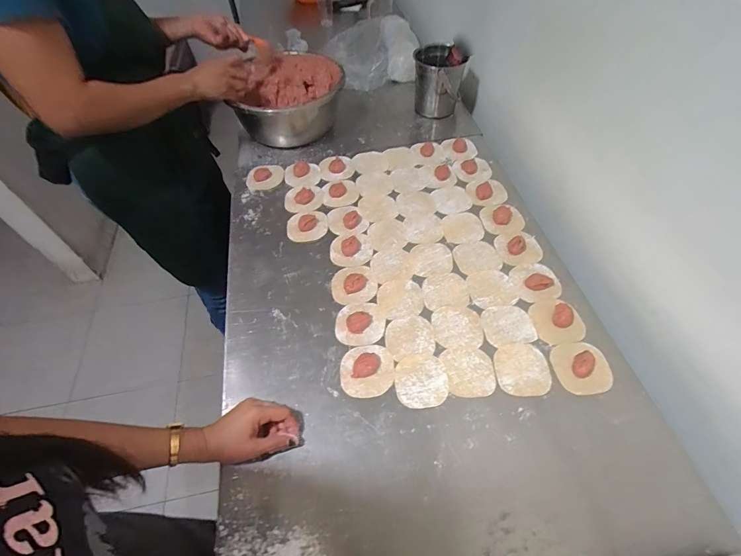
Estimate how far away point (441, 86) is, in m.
0.889
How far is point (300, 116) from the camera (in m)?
0.833
